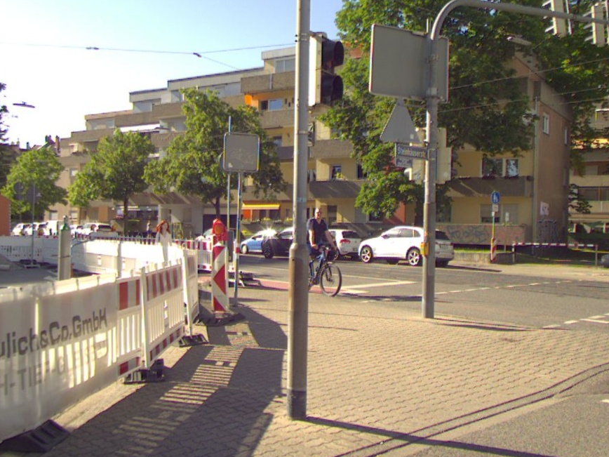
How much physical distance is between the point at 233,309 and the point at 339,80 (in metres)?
6.01

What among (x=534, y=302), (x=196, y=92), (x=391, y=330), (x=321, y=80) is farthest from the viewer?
(x=196, y=92)

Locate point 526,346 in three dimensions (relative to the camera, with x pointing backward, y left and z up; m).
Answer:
(-8.84, -2.69, -1.39)

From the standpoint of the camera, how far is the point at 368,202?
1571 inches

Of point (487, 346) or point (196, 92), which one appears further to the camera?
point (196, 92)

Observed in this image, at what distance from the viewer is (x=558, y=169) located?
46421 mm

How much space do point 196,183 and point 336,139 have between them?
9.91 metres

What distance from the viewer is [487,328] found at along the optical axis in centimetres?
1024

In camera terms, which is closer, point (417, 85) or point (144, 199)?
point (417, 85)

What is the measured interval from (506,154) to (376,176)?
800cm

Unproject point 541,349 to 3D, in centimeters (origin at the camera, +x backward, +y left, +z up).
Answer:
(-855, -277, -138)

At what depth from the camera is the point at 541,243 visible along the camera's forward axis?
4287cm

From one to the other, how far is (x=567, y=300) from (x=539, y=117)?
29.7 metres

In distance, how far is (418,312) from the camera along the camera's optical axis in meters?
12.3

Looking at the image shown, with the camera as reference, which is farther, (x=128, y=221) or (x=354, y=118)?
(x=128, y=221)

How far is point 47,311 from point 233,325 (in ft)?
18.1

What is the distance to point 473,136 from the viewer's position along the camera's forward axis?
121ft

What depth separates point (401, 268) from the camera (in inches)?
973

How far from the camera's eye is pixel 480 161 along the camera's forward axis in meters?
44.4

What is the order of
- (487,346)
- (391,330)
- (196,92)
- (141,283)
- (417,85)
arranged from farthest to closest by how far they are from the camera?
(196,92) > (417,85) > (391,330) > (487,346) > (141,283)

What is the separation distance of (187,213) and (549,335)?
59.2 metres

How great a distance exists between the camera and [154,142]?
67087mm

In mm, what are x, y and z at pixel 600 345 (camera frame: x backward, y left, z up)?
(-8967, -3609, -1385)
